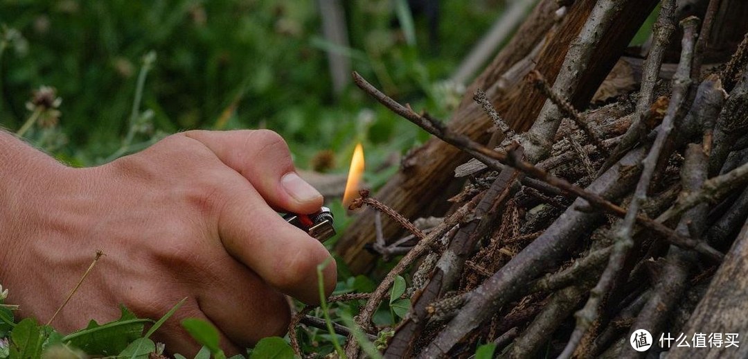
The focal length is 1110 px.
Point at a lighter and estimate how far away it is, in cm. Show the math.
Position in the image: (314, 223)
Edge pixels: (282, 216), (334, 227)
Size in the image = √((334 − 282)² + (227 − 216)²) = 53 px
Physical size ≈ 2.3 cm
Depth = focal length × physical size ÷ size in the image = 1110 × 2.3 ÷ 53 = 48.2 cm
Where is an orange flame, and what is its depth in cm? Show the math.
Position in the image: (354, 177)
Edge pixels: (347, 207), (361, 143)
Size in the image = √((361 − 347)² + (207 − 143)²) = 66 px
Physical size ≈ 3.0 cm
Depth = focal length × physical size ÷ size in the image = 1110 × 3.0 ÷ 66 = 50.5 cm
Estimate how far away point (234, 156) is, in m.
0.501
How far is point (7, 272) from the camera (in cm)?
52.5
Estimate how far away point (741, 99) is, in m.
0.443
